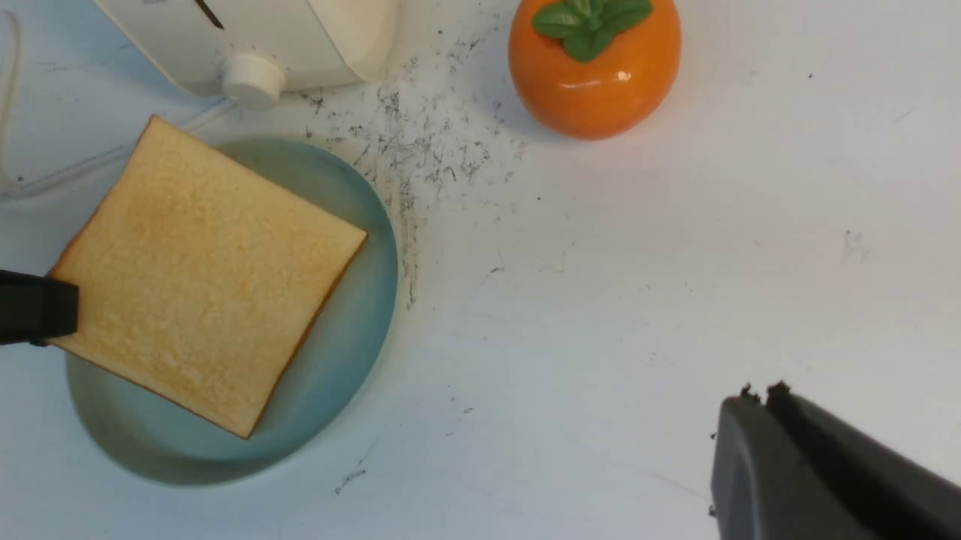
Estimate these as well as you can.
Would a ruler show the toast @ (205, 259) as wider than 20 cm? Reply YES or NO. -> NO
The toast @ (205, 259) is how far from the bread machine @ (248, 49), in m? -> 0.113 m
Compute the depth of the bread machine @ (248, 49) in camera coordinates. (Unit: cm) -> 35.7 cm
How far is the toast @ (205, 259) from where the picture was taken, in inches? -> 13.5 in
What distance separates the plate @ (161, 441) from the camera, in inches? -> 14.0 in
